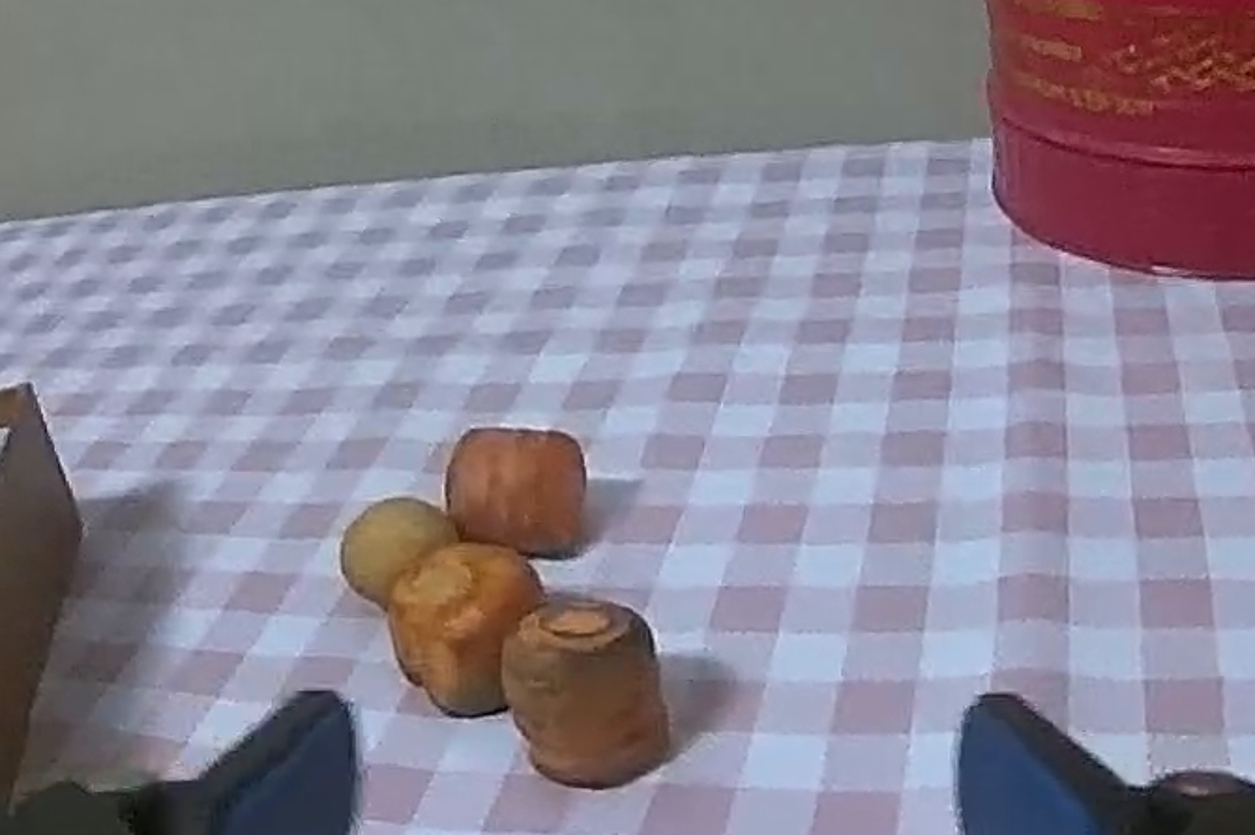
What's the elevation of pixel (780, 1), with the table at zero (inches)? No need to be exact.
2
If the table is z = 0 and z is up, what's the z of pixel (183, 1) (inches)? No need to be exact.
3
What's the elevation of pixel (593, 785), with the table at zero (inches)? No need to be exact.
0
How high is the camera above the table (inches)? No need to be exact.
7
